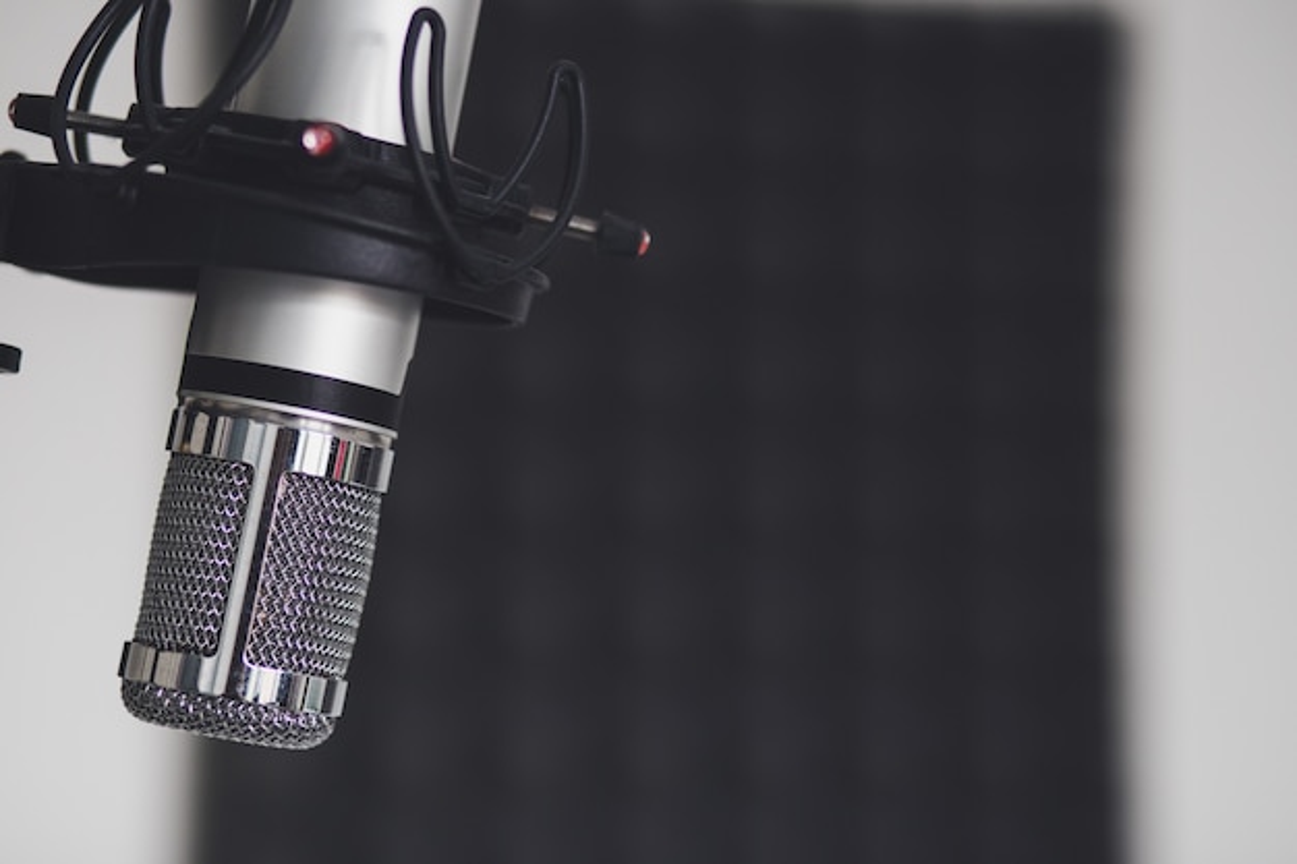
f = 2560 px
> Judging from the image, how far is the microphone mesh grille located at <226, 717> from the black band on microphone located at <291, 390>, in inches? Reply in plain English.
Roughly 3.0 inches.
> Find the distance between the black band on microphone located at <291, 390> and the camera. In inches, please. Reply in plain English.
The camera is 23.1 inches from the black band on microphone located at <291, 390>.
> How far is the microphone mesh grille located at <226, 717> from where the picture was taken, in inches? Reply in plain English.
The camera is 23.0 inches from the microphone mesh grille located at <226, 717>.
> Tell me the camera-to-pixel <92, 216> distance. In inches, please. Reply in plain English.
Pixel <92, 216> sits about 22.9 inches away.
